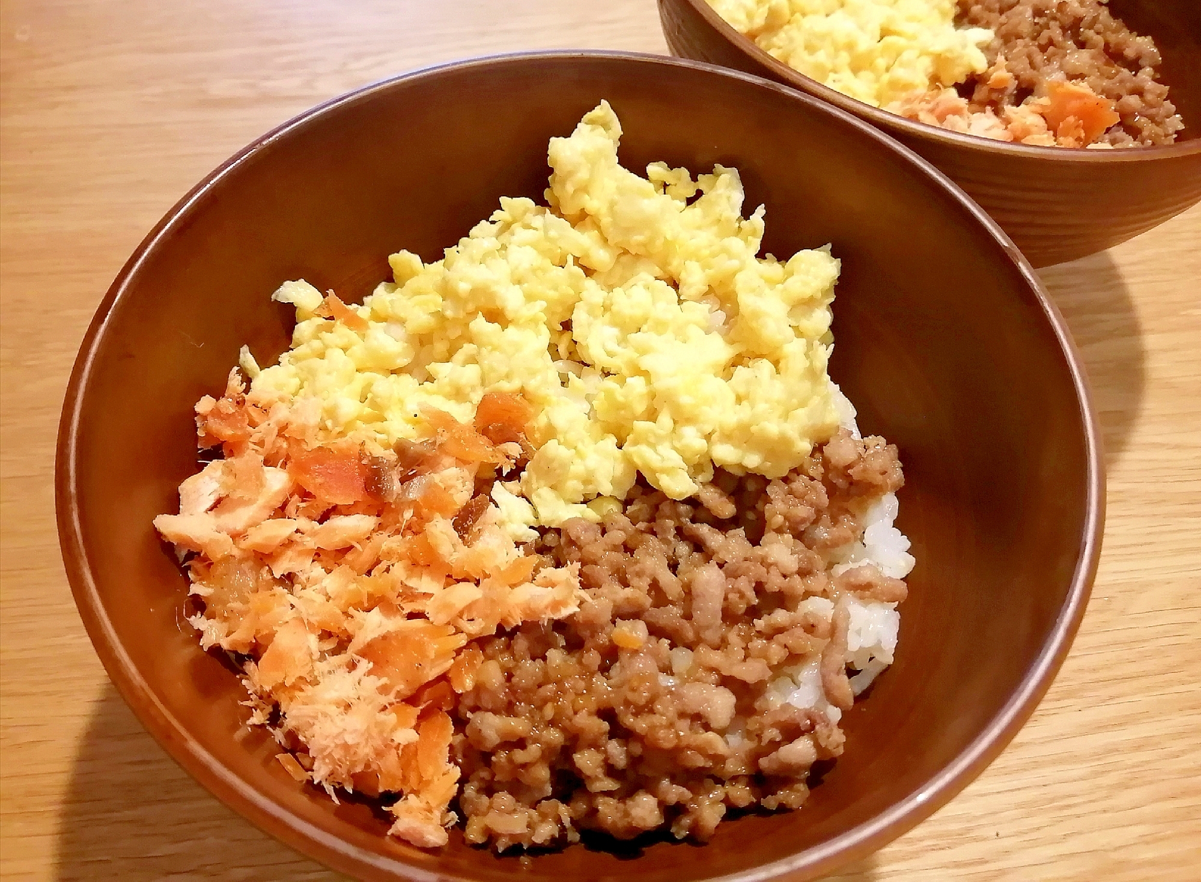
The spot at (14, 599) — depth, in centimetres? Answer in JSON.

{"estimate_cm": 21.3}

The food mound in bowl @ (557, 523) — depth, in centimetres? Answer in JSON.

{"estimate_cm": 19.2}

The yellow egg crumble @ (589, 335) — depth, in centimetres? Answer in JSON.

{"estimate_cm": 20.3}

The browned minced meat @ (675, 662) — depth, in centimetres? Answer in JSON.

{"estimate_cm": 18.4}

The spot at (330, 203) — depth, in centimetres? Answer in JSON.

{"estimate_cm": 20.5}

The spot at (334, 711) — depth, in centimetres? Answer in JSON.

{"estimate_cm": 17.4}

